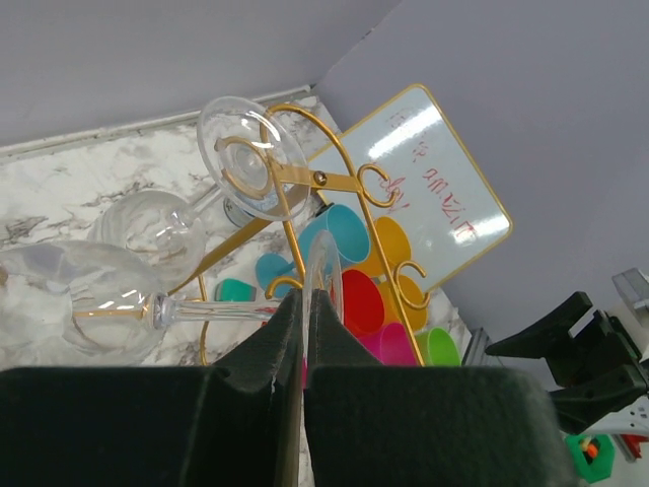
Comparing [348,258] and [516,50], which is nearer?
[348,258]

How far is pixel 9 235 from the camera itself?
1.342ft

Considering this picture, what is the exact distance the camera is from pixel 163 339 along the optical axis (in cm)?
47.6

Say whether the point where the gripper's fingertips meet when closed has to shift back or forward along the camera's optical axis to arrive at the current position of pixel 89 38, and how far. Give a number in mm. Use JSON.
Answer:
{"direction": "forward", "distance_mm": 229}

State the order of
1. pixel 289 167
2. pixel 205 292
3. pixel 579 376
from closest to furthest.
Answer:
pixel 289 167 < pixel 579 376 < pixel 205 292

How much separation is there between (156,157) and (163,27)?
191 mm

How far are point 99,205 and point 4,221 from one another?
9.8 centimetres

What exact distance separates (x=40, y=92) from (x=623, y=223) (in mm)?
974

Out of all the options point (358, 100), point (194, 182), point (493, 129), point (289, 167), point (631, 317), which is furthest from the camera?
point (358, 100)

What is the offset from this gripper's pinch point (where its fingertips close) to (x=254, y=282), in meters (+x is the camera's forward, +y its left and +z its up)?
(0.453, 0.105, -0.033)

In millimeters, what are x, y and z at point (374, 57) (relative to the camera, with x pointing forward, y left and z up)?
(885, -105, 428)

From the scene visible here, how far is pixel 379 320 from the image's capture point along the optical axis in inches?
20.13

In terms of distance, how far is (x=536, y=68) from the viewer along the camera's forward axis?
75.1 centimetres

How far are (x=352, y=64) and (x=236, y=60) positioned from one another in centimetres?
39.1

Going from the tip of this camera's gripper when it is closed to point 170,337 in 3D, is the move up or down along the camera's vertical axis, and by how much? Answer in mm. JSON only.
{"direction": "down", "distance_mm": 90}

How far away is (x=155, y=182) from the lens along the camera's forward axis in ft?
1.817

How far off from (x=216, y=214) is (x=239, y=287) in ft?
0.412

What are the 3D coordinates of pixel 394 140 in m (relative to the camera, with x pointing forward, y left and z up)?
(0.754, -0.127, 0.205)

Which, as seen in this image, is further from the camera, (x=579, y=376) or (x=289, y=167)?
(x=579, y=376)

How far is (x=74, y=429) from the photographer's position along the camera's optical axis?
0.030 m

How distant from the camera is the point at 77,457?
0.096 ft

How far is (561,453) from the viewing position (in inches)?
1.18

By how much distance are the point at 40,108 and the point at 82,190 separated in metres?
0.099

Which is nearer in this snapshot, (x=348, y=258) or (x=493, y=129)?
(x=348, y=258)

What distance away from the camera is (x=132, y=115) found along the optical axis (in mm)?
558

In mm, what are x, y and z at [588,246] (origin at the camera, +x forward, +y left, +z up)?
(837, -555, 5)

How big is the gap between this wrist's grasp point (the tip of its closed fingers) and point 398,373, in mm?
117
